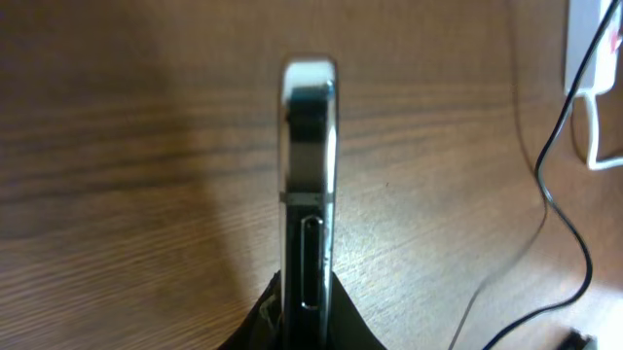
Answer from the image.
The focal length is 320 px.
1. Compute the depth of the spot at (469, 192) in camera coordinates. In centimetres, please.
25.0
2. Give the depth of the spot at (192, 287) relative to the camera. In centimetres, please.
14.1
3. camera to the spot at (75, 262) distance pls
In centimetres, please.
11.7
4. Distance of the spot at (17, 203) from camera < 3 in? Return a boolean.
False
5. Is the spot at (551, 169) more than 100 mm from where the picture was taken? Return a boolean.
True
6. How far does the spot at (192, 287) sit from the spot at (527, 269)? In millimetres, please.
333
